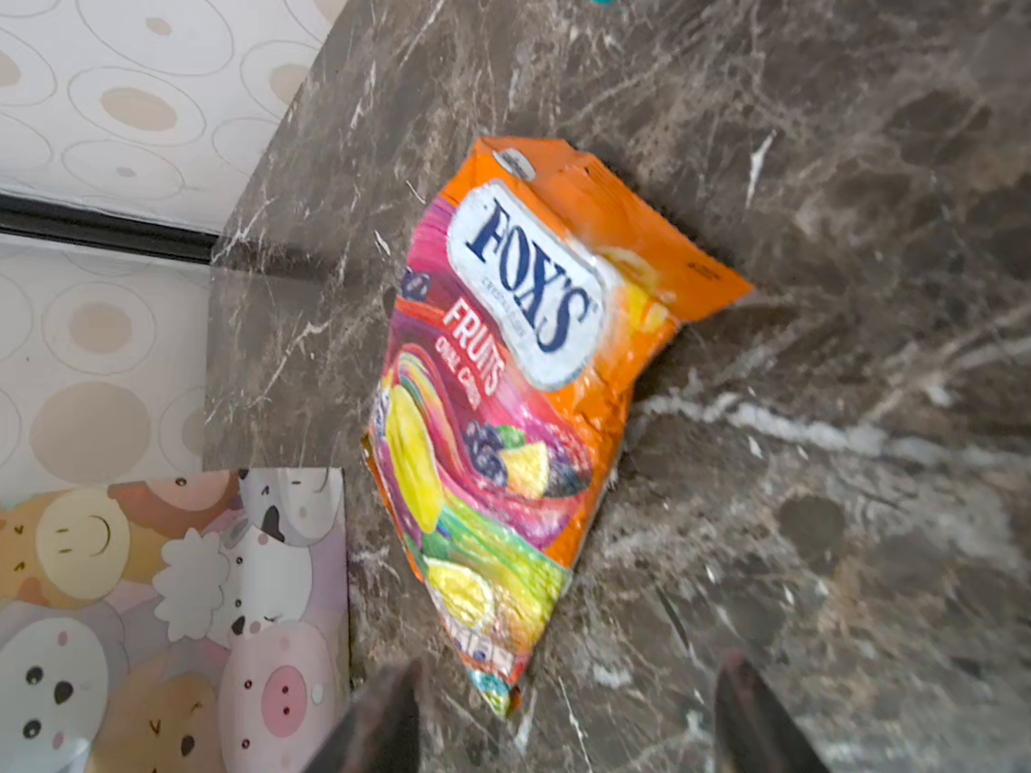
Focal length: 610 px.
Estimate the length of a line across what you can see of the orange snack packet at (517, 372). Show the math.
Real size ≈ 13.8 cm
Edge pixels: (409, 561), (625, 186)
Apparent size = √((625 - 409)² + (561 - 186)²) = 433 px
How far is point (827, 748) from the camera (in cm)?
13.1
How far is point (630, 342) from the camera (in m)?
0.148
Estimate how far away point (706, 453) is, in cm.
16.2
